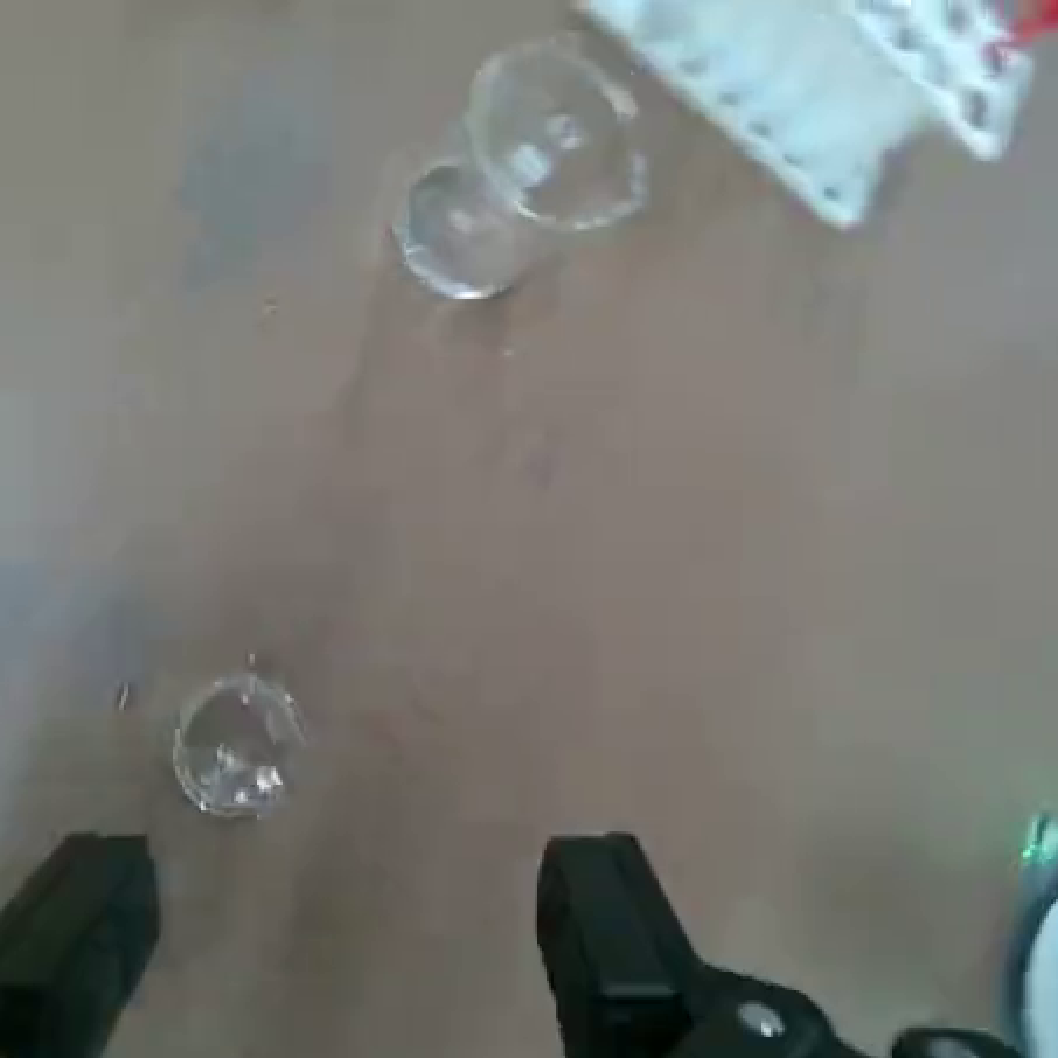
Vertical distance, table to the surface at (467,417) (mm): 0
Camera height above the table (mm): 391
